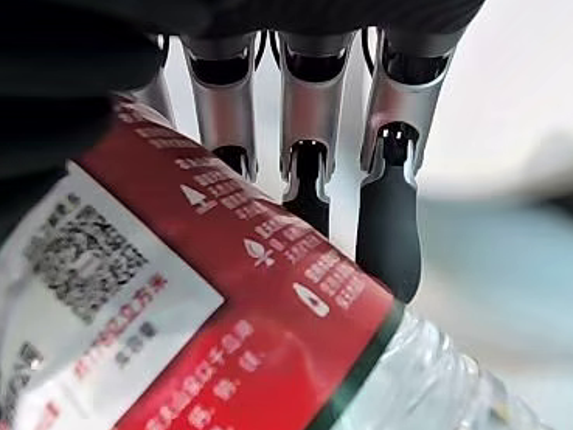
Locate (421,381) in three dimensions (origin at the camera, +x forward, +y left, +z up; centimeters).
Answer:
(7.4, -2.1, -2.5)

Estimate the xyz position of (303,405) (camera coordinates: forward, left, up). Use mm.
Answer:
(68, -2, -27)

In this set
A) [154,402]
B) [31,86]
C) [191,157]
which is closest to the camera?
[31,86]

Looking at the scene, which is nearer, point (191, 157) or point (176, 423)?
point (176, 423)

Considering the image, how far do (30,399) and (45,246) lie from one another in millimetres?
25

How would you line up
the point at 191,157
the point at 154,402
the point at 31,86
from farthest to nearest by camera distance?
the point at 191,157, the point at 154,402, the point at 31,86

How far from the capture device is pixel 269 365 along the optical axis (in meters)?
0.071

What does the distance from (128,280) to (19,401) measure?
28mm

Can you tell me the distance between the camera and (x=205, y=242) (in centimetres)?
8.0

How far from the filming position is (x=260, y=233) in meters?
0.084

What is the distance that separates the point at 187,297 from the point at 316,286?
0.070 feet

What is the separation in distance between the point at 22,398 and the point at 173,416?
29 mm

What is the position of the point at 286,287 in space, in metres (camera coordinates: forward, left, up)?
(0.078, 0.000, -0.012)

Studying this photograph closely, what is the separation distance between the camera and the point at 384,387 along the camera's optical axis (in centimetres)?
7.1

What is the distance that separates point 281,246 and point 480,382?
4.0 centimetres

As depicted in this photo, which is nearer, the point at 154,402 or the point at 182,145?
the point at 154,402

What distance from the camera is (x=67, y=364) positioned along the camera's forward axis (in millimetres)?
76

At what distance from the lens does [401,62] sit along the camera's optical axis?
0.113 metres

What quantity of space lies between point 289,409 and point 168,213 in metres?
0.038

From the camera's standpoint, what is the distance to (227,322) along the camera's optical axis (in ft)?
0.241

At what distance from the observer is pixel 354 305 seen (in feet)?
0.256

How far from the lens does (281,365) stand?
7.1 centimetres
